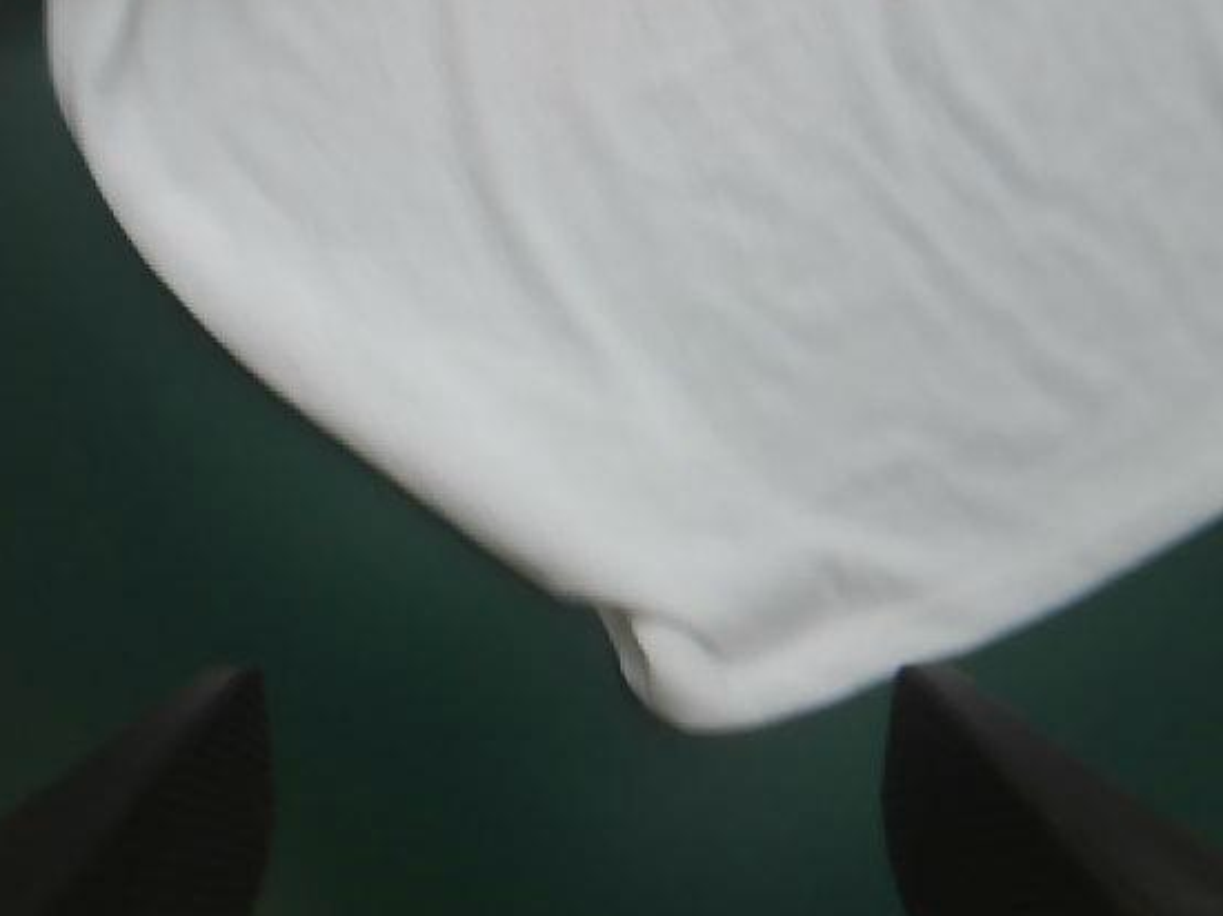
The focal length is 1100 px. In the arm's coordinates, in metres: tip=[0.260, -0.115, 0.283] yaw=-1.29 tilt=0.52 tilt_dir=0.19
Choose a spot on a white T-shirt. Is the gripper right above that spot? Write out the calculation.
White T-shirt: pixel (819, 319)
Going straight down, the gripper lands at: (549, 669)
Gap right in the picture ≈ 0.083 m
Gap up in the picture ≈ 0.102 m
Picture right, in the arm's axes = (cos(yaw), sin(yaw)) = (cos(-1.29), sin(-1.29)) = (0.277, -0.961)
Picture up, in the arm's axes = (-sin(yaw), cos(yaw)) = (0.961, 0.277)
Move = gap right × picture right + gap up × picture up = 0.083 × (0.277, -0.961) + 0.102 × (0.961, 0.277) = (0.121, -0.052) m
Target = tip + move = (0.260, -0.115) + (0.121, -0.052) = (0.381, -0.167) m
Distance to move = √(0.121² + (-0.052)²) = 0.132 m
Lined up (within 0.02 m)? 0.132 ≥ 0.02, so no
